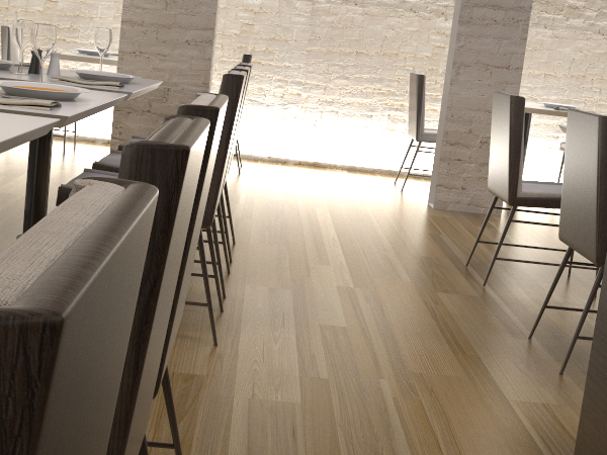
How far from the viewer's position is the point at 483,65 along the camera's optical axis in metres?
6.07

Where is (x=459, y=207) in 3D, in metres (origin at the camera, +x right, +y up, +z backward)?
(1.09, 0.14, -6.27)

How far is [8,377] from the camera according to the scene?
1.20 feet

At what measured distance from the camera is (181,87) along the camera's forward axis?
6.03 meters

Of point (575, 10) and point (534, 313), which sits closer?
point (534, 313)

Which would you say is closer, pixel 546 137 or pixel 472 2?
pixel 472 2

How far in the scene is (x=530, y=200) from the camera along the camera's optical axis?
416 centimetres

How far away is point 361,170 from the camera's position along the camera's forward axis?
770 cm

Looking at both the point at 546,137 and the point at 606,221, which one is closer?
the point at 606,221

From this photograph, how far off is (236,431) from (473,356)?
1.14 meters

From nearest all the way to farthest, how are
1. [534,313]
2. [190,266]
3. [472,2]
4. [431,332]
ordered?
1. [190,266]
2. [431,332]
3. [534,313]
4. [472,2]

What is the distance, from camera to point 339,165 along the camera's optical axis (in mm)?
7682

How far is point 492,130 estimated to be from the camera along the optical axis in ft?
14.6

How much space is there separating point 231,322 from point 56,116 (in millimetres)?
1160

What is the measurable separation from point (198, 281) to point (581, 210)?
156 cm

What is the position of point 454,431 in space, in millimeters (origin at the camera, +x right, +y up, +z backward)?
(426, -572, -2567)

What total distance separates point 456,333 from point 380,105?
4361 mm

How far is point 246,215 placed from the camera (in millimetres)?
5243

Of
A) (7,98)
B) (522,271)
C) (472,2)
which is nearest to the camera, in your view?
(7,98)

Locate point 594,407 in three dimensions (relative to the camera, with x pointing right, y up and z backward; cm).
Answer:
(74, -46, -231)

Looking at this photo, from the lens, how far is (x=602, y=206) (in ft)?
9.92

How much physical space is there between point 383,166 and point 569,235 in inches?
174

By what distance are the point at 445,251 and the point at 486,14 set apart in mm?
1968
